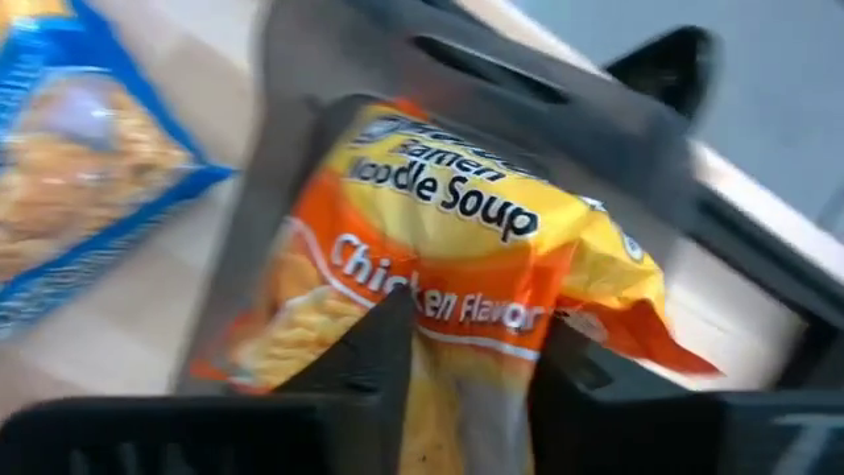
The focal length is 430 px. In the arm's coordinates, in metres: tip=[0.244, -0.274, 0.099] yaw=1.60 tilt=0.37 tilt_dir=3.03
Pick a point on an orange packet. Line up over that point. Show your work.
Orange packet: at (449, 304)
Going straight down, the gripper lands at: (460, 307)
Gap right in the image ≈ -0.006 m
Gap up in the image ≈ 0.004 m
Image right, in the arm's axes = (cos(yaw), sin(yaw)) = (cos(1.60), sin(1.60)) = (-0.029, 1.000)
Image up, in the arm's axes = (-sin(yaw), cos(yaw)) = (-1.000, -0.029)
Move = gap right * image right + gap up * image up = -0.006 * (-0.029, 1.000) + 0.004 * (-1.000, -0.029) = (-0.004, -0.006) m
Goal = tip + move = (0.244, -0.274) + (-0.004, -0.006) = (0.240, -0.280) m
Distance to move = sqrt((-0.004)^2 + (-0.006)^2) = 0.007 m
Already lined up (within 0.02 m)? 0.007 < 0.02, so yes
